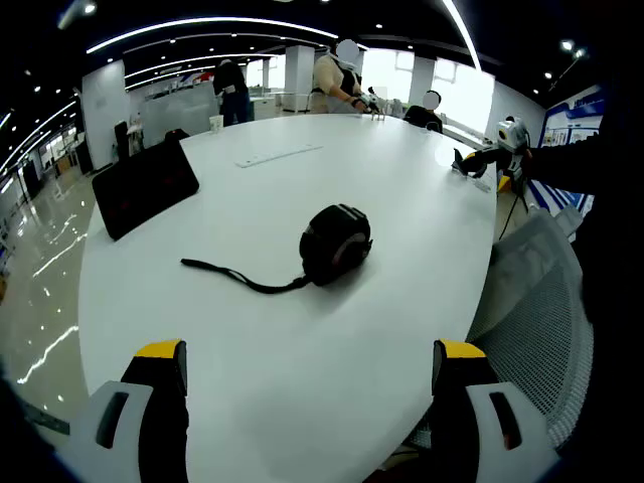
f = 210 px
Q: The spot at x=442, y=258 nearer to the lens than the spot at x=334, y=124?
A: yes
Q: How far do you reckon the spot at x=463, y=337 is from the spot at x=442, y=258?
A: 14.6 cm
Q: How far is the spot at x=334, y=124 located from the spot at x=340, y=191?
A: 79.9 cm
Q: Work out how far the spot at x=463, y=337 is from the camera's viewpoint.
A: 21.2 cm
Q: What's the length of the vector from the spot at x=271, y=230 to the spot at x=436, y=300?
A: 27.0 cm
